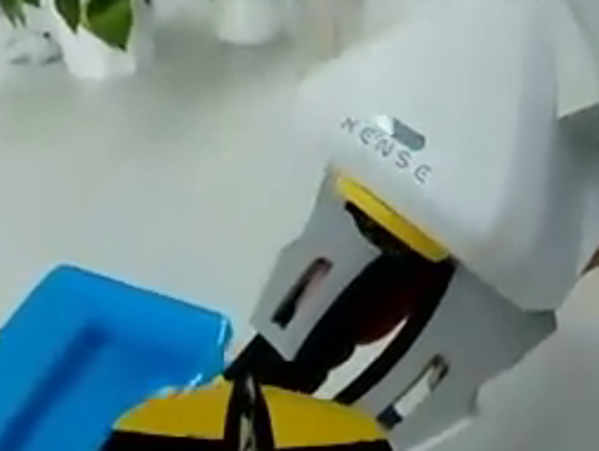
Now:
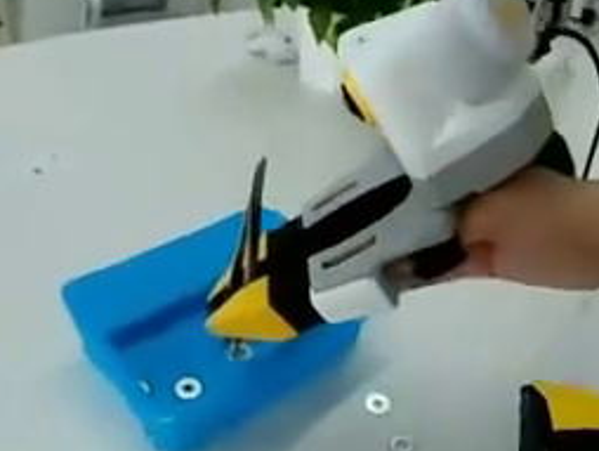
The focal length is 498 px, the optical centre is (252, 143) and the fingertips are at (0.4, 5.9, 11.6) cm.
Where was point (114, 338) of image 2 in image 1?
out of view
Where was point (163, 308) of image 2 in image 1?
[12, 421]
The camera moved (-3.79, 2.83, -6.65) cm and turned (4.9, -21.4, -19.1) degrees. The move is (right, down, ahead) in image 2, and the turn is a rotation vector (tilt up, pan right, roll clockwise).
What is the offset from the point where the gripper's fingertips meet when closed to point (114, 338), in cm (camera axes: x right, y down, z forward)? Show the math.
Match in image 1: out of view, so can't triangulate
Estimated depth: about 31.0 cm
Right of the camera: about -9.3 cm
Down from the camera: about 13.2 cm
From the fingertips = (right, down, depth) - fingertips = (-9.3, 13.2, 31.0) - (0.4, 5.9, 11.6) = (-9.7, 7.3, 19.4) cm
Would the fingertips close on that exact spot? no
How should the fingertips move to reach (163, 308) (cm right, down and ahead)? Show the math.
Match in image 1: (12, 421)
Lens distortion: too large to triangulate
Estimated depth: about 33.6 cm
Right of the camera: about -6.3 cm
Down from the camera: about 11.7 cm
From the fingertips = (right, down, depth) - fingertips = (-6.3, 11.7, 33.6) - (0.4, 5.9, 11.6) = (-6.7, 5.8, 22.0) cm
Would the fingertips close on that exact spot? no
